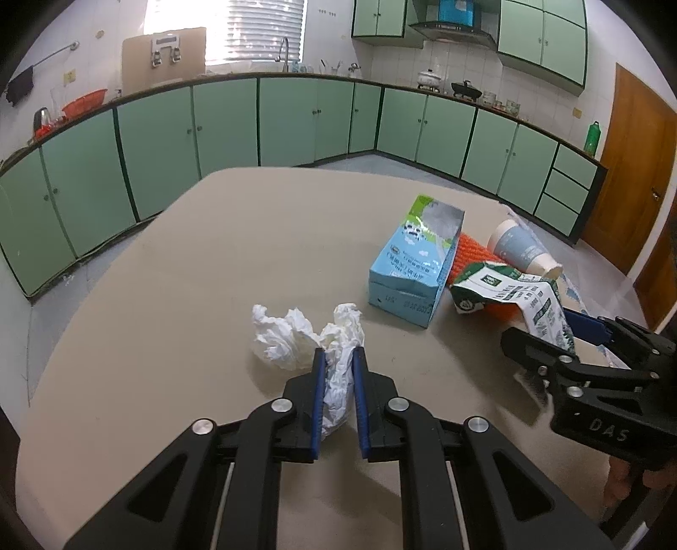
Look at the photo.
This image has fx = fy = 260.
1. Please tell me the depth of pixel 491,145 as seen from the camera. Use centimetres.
~155.9 centimetres.
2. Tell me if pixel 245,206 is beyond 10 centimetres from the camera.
Yes.
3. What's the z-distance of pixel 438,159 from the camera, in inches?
~76.8 inches.
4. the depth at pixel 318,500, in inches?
~3.6 inches.
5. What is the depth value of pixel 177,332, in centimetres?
~15.3 centimetres.
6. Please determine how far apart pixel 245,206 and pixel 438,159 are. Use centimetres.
~218.7 centimetres.
